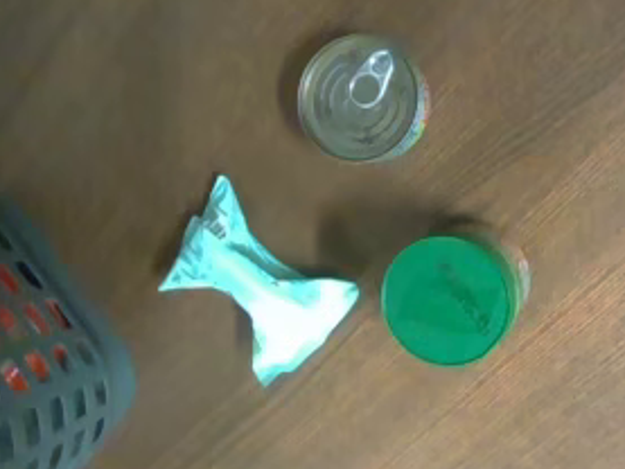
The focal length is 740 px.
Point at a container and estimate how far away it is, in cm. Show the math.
Pixel: (364, 100)
Edge pixels: (298, 98), (427, 98)
Apparent size = 427 - 298 = 129 px
Real size ≈ 7.8 cm
Distance from the camera = focal length * real size / apparent size = 740 * 7.8 / 129 = 44.7 cm
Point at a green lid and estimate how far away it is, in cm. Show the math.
Pixel: (450, 287)
Edge pixels: (382, 301), (517, 301)
Apparent size = 517 - 382 = 135 px
Real size ≈ 6.8 cm
Distance from the camera = focal length * real size / apparent size = 740 * 6.8 / 135 = 37.3 cm
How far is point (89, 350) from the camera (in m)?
0.49
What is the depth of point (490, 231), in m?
0.44
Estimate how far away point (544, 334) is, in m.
0.43
